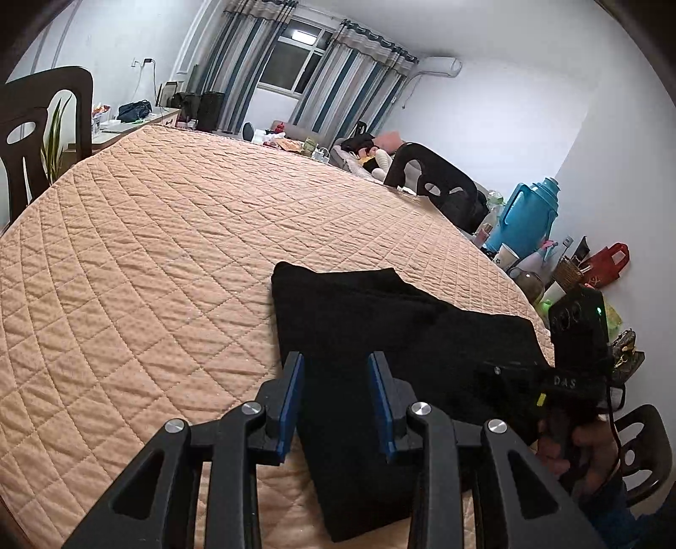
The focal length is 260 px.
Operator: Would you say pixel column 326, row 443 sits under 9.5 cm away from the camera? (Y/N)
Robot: N.
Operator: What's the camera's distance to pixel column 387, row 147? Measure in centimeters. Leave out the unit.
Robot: 299.8
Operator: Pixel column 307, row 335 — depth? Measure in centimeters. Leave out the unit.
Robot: 18.4
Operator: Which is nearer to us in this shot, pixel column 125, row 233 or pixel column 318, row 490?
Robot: pixel column 318, row 490
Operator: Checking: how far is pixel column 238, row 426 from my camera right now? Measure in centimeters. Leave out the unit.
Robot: 6.5
